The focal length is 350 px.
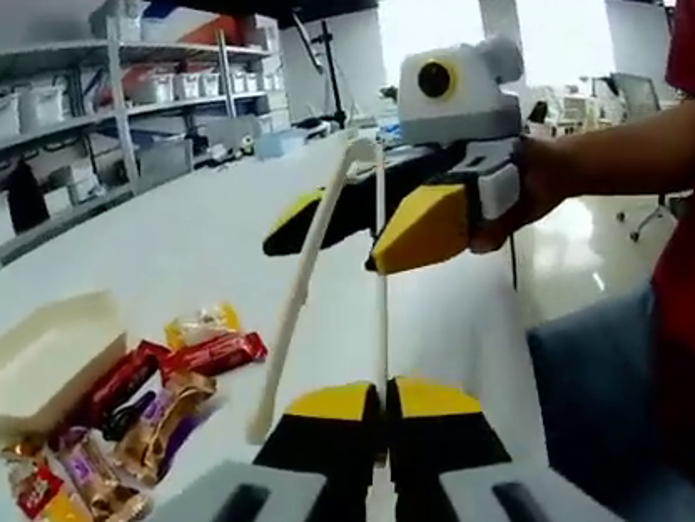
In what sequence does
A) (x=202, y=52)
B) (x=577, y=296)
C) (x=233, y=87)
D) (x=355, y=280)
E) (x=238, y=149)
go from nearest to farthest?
(x=355, y=280) < (x=577, y=296) < (x=238, y=149) < (x=202, y=52) < (x=233, y=87)

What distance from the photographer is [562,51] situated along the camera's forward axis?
384.8 centimetres

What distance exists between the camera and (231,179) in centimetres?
103.9

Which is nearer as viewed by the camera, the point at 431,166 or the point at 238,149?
the point at 431,166

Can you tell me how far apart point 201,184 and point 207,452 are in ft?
3.44

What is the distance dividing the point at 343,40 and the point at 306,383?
5944 mm

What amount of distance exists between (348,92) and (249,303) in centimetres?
513.7

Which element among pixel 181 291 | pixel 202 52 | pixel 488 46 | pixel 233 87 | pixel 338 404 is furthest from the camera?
pixel 233 87

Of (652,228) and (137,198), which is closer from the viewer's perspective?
(137,198)

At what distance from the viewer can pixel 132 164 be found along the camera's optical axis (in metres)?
2.07

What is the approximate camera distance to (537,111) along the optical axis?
162.25 inches

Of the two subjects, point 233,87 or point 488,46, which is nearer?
point 488,46

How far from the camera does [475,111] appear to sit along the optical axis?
0.19m

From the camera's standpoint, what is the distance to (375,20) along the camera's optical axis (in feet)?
15.30

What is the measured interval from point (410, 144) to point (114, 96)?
2571 mm

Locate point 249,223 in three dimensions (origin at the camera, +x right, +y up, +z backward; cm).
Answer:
(-16.2, 6.0, -56.8)

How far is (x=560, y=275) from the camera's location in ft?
4.85

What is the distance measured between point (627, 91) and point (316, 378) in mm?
2774

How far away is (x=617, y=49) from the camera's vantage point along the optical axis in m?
3.49

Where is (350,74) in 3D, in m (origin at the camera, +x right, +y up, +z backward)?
(-0.004, 2.953, -5.080)

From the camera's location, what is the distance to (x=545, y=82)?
4134 mm

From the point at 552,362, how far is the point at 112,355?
378mm

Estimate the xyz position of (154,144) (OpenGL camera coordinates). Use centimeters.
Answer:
(-172.2, 96.2, -265.1)
